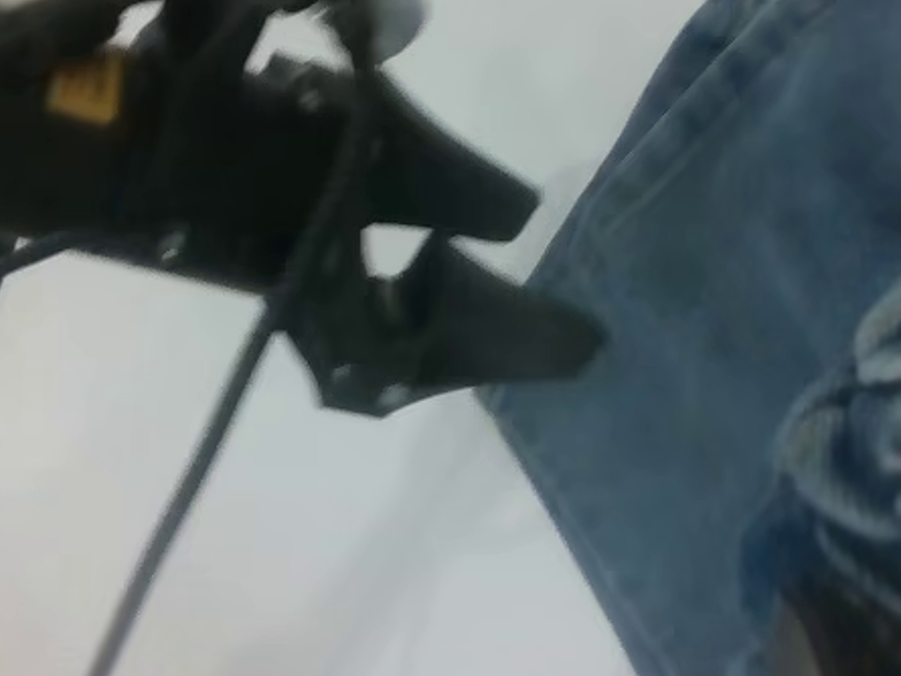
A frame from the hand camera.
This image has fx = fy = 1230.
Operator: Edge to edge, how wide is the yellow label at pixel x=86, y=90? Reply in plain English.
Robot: The real width of the yellow label at pixel x=86, y=90 is roughly 1.7 cm.
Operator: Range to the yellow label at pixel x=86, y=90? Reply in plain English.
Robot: Looking through the camera, the yellow label at pixel x=86, y=90 is about 30.0 cm away.
